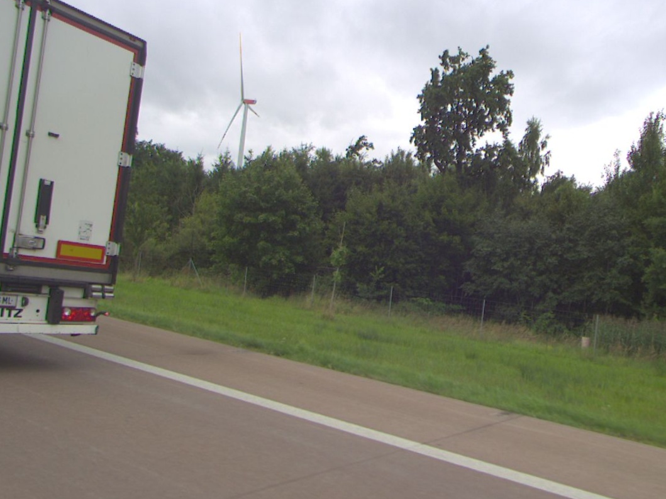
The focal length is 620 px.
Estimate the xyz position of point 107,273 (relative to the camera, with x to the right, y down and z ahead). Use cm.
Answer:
(-227, 25, 675)

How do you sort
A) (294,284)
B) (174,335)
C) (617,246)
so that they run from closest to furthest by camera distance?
(174,335) → (617,246) → (294,284)

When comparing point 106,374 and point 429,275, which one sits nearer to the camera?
point 106,374

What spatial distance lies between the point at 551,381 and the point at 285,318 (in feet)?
40.9

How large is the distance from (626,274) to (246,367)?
3084 centimetres

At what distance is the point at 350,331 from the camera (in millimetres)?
22209

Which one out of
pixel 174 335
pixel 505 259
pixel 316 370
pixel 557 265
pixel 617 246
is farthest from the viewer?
pixel 505 259

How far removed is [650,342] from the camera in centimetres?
2583

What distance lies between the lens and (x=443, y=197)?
41.1 meters

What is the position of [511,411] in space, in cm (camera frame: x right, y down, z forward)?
(243, 213, 815)

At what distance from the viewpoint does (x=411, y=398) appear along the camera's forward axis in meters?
8.34

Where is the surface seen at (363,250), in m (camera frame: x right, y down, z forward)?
(1.96, 0.04, 38.15)

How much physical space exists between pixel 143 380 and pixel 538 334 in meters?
28.0

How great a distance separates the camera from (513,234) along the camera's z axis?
3648cm

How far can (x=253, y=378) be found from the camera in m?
8.57

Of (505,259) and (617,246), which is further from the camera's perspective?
(505,259)

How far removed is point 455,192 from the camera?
41783mm

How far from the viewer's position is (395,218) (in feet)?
128

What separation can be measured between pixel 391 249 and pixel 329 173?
3040cm

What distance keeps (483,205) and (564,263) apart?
879cm

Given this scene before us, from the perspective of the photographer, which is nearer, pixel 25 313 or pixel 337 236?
pixel 25 313

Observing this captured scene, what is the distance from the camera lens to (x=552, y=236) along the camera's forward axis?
118ft

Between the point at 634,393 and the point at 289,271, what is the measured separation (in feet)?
93.9
